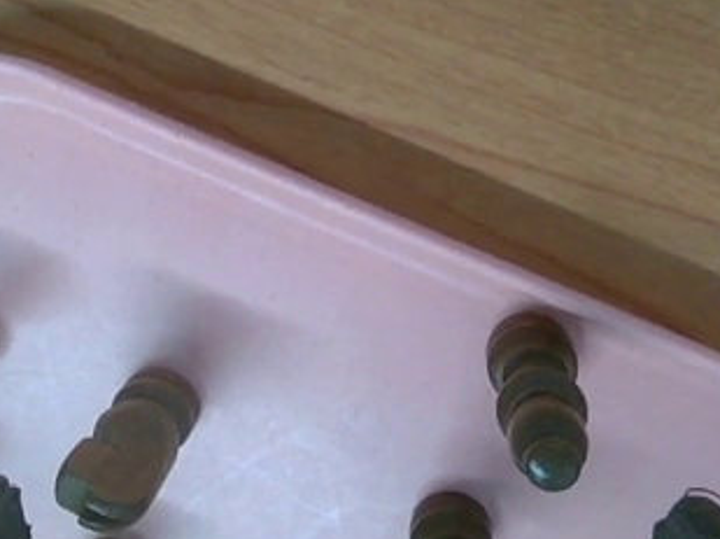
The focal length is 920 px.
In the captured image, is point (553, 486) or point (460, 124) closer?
point (553, 486)

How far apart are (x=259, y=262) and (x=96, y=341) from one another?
0.127ft

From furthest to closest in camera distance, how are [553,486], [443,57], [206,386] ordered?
1. [206,386]
2. [443,57]
3. [553,486]

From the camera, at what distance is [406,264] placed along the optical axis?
0.17m

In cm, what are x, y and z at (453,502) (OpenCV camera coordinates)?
(1.8, 4.6, 18.4)

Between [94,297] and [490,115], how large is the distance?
3.36 inches

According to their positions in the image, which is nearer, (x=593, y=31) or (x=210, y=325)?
(x=593, y=31)

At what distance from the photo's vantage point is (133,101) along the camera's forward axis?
0.17 metres

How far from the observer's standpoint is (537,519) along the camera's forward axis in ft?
0.61

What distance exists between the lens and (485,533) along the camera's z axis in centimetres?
18.2

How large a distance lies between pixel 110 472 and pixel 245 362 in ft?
0.12

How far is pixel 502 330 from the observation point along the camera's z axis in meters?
0.17

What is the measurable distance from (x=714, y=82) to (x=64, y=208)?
4.84 inches

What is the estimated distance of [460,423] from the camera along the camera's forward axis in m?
0.18

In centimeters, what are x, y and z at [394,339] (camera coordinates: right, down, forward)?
(0.7, 1.3, 17.8)

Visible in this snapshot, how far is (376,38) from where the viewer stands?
0.536ft

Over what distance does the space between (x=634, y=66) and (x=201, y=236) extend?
0.09 metres

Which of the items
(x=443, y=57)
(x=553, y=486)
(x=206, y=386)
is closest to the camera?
(x=553, y=486)

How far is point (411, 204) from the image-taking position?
0.17m

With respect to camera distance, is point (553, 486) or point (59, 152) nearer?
point (553, 486)

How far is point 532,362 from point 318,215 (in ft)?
0.15

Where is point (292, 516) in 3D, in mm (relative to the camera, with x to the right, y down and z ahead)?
(-14, 51, 193)

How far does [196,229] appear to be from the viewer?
175 mm
